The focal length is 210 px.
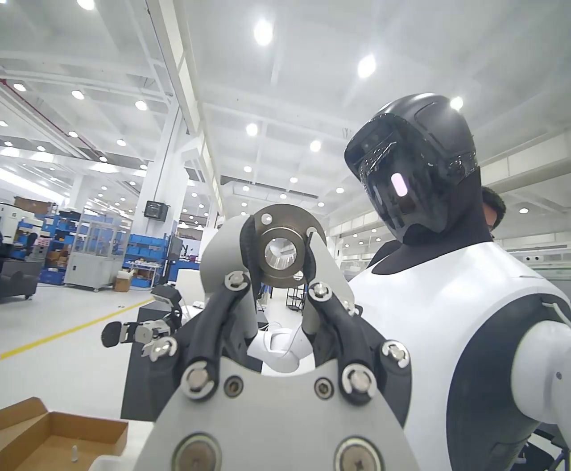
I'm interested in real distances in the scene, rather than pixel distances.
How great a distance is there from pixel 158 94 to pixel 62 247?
4.96 metres

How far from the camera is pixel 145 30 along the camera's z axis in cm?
411.0

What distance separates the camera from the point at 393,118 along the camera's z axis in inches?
11.90

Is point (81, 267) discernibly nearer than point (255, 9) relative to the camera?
No

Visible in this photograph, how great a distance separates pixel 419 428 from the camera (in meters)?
0.20

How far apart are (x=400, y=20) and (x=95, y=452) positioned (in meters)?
6.08

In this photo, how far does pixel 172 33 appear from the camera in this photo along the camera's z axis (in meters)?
3.97

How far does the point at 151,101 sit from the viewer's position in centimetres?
611.7

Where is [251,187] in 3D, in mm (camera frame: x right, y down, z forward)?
(-1190, -2278, 9491)

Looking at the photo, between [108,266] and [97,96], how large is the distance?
4.99 m

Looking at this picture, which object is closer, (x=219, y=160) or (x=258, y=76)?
(x=258, y=76)

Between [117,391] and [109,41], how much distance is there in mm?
6837

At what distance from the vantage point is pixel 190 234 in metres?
8.95

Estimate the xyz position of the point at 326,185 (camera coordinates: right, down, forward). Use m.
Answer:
(1.973, -2.169, 8.724)

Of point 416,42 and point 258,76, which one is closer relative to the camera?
point 416,42

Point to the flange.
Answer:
(285, 214)

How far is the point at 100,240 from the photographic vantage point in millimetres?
5359

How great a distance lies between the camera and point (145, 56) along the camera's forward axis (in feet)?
15.52
